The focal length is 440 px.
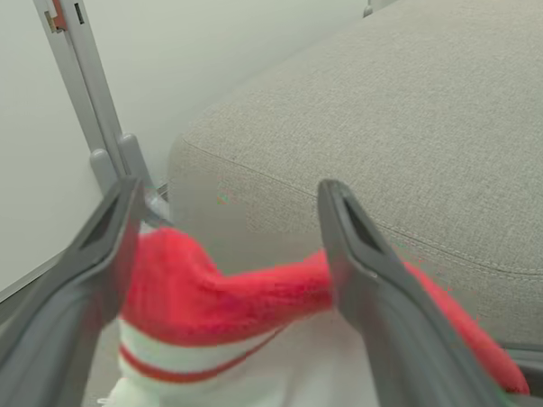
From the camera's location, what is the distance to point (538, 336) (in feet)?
1.329

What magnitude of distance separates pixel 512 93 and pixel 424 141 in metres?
0.159

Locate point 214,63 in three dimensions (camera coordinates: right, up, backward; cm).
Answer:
(-12.7, 31.8, -97.6)

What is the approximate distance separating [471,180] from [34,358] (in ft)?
1.525

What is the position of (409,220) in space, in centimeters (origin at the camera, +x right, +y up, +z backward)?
(13.3, -1.5, -45.4)

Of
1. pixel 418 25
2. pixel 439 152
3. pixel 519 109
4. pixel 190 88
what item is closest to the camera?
pixel 439 152

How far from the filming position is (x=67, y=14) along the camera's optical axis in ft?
2.230

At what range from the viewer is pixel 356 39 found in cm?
76.3

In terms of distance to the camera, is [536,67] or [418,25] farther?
[418,25]

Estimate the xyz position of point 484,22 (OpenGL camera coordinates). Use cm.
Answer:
(36.4, 31.1, -77.4)

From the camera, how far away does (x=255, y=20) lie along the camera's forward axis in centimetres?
102.8

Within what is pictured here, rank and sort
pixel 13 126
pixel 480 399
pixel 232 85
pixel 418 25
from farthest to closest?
pixel 232 85, pixel 418 25, pixel 13 126, pixel 480 399

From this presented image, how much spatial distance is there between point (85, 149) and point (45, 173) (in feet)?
0.286

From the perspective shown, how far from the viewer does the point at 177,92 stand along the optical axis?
0.919 meters

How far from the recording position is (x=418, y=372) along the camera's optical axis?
67 mm

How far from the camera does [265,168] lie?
0.546m

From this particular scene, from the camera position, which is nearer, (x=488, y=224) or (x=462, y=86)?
(x=488, y=224)

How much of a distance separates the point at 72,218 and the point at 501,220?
2.328ft

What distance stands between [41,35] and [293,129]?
445mm

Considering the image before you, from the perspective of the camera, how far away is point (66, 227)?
0.818 metres

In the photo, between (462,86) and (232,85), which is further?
(232,85)

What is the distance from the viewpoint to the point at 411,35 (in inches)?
29.25

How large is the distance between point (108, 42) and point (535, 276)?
2.352 feet
